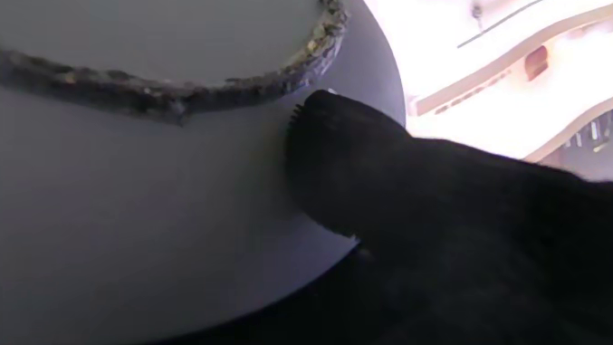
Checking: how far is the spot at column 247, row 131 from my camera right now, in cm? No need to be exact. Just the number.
10
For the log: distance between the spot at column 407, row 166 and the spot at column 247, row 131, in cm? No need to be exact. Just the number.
3
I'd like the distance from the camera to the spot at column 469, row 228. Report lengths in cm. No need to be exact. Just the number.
8
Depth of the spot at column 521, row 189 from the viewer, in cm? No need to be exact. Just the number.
8
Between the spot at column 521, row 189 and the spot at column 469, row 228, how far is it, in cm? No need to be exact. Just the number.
1
